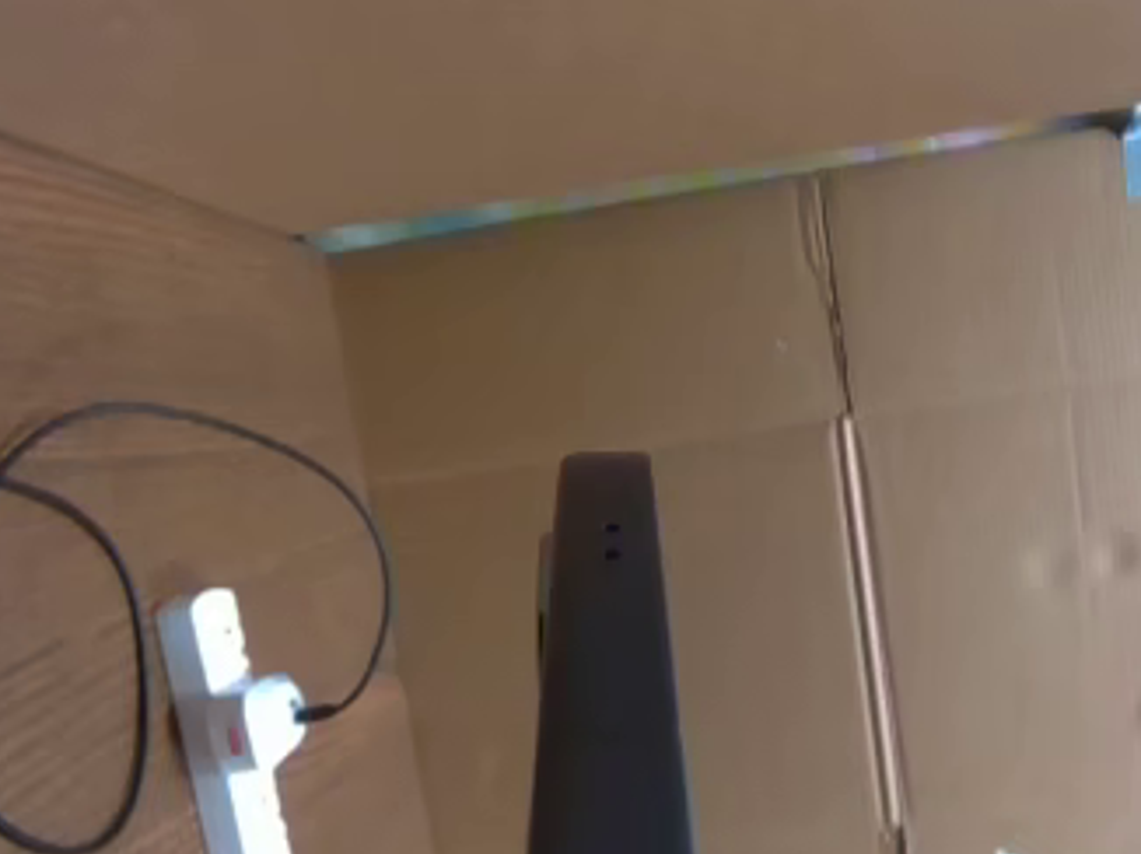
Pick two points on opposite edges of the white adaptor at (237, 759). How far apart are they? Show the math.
Real size ≈ 6.2 cm
Opposite edges: (192, 770), (294, 746)
Size in the image = √((294 - 192)² + (770 - 746)²) = 105 px
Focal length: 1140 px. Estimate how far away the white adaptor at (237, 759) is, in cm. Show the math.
Distance = focal length × real size / size in the image = 1140 × 6.2 / 105 = 67.3 cm
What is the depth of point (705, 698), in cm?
104.8
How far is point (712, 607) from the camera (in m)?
1.035
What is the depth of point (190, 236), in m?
0.771
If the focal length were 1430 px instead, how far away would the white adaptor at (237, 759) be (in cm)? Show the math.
Distance = focal length × real size / size in the image = 1430 × 6.2 / 105 = 84.4 cm
